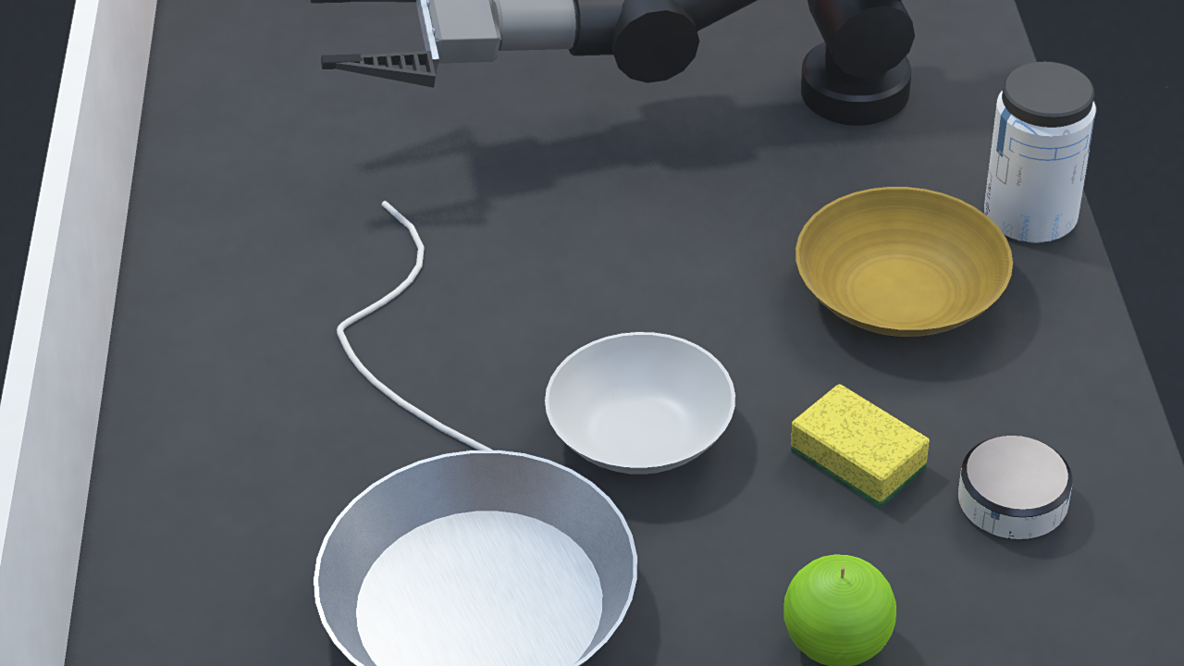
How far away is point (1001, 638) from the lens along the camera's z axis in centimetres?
157.9

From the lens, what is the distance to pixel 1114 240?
3271 millimetres

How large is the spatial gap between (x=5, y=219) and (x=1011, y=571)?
2.194 metres

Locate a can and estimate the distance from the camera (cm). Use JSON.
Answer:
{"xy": [1015, 487], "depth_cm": 163.9}

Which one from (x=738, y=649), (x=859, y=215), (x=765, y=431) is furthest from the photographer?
(x=859, y=215)

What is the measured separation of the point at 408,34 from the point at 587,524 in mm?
701

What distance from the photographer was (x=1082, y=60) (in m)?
3.603

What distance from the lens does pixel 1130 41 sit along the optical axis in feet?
11.936

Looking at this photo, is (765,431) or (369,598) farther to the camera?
(765,431)

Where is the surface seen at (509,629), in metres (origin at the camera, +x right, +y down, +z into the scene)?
(-0.062, 0.221, 1.594)

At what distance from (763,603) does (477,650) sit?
0.218 meters

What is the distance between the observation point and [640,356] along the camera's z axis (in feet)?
5.803

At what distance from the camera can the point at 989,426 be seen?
1734mm

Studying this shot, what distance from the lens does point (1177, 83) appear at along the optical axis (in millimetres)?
3549

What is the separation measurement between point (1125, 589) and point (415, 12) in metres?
0.966

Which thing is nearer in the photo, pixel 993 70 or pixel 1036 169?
pixel 1036 169

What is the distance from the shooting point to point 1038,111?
179.7cm

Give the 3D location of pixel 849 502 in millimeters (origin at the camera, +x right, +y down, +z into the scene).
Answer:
(202, 133, 1680)
